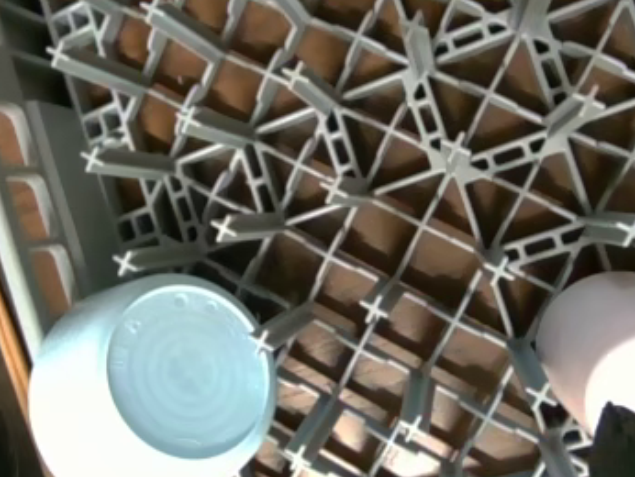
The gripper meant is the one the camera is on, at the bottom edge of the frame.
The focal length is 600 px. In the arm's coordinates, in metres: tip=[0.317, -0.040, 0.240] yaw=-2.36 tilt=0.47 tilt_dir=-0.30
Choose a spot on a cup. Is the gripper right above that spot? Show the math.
Cup: pixel (634, 353)
Going straight down, the gripper lands at: (412, 297)
Offset right in the picture ≈ 0.086 m
Offset up in the picture ≈ -0.007 m
Picture right, in the arm's axes = (cos(yaw), sin(yaw)) = (cos(-2.36), sin(-2.36)) = (-0.710, -0.704)
Picture up, in the arm's axes = (-sin(yaw), cos(yaw)) = (0.704, -0.710)
Move = offset right * picture right + offset up * picture up = 0.086 * (-0.710, -0.704) + (-0.007) * (0.704, -0.710) = (-0.066, -0.056) m
Goal = tip + move = (0.317, -0.040) + (-0.066, -0.056) = (0.251, -0.096) m
Length of the move = sqrt((-0.066)^2 + (-0.056)^2) = 0.087 m
Lined up (within 0.02 m)? 0.087 >= 0.02, so no
